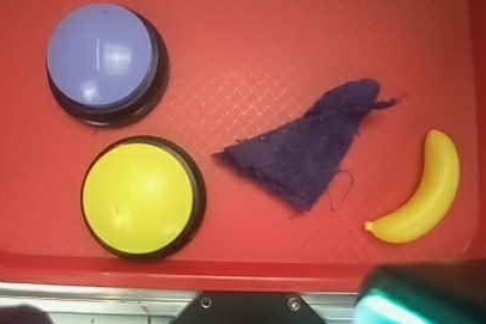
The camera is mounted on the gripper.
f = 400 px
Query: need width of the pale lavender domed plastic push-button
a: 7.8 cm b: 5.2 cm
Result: a
